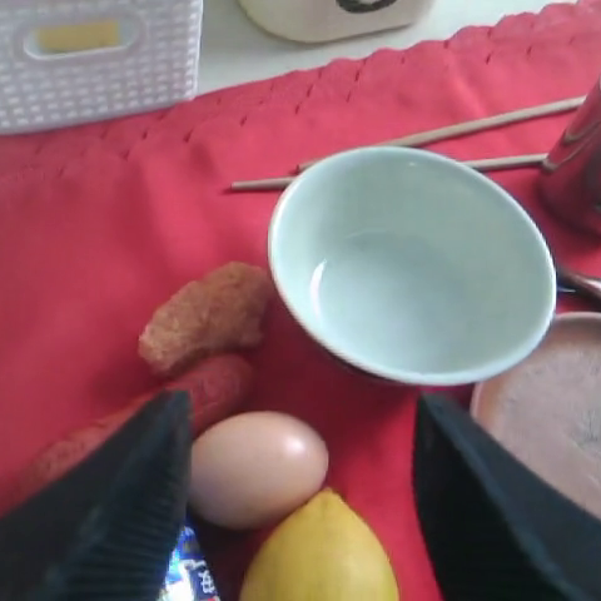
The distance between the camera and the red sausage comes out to 0.25 metres.
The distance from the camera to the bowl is 0.32 metres.
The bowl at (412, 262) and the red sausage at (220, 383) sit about 0.13 metres from each other.
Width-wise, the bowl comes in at 0.13 metres.
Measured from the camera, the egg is 0.23 metres away.
